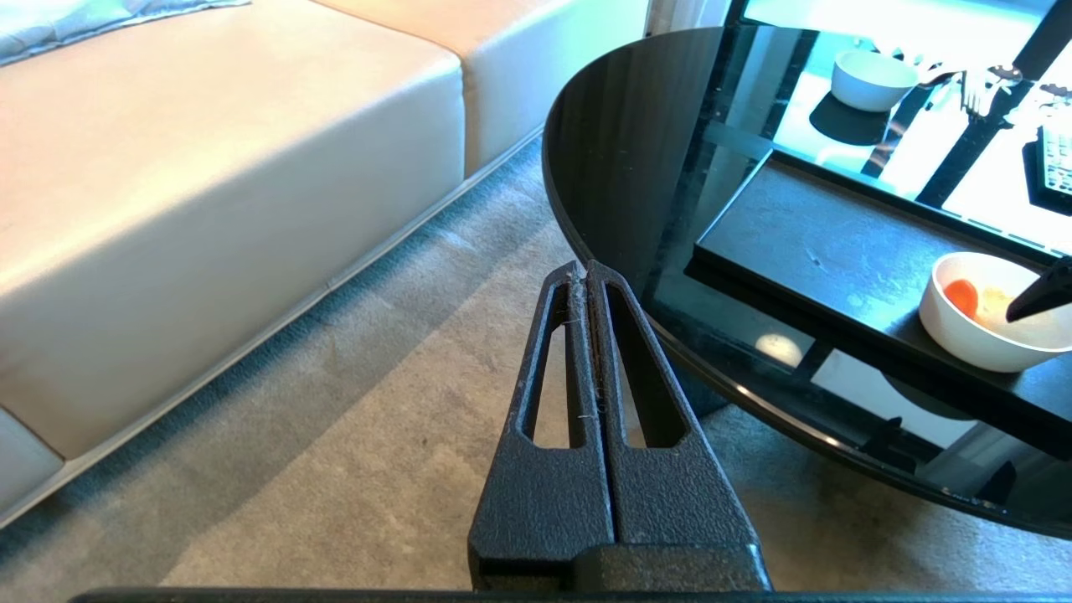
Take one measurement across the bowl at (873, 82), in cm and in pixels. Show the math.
True size: about 10.7 cm
Opposite edges: (833, 72), (908, 91)
Size in pixels = sqrt((908 - 833)^2 + (91 - 72)^2) = 77 px
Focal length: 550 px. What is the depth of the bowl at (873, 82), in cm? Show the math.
Distance = focal length * true size / size in pixels = 550 * 10.7 / 77 = 76.4 cm
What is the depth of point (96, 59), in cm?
79.4
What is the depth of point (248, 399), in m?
0.92
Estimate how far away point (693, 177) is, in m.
0.67
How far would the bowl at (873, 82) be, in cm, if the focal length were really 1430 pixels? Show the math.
Distance = focal length * true size / size in pixels = 1430 * 10.7 / 77 = 198.7 cm
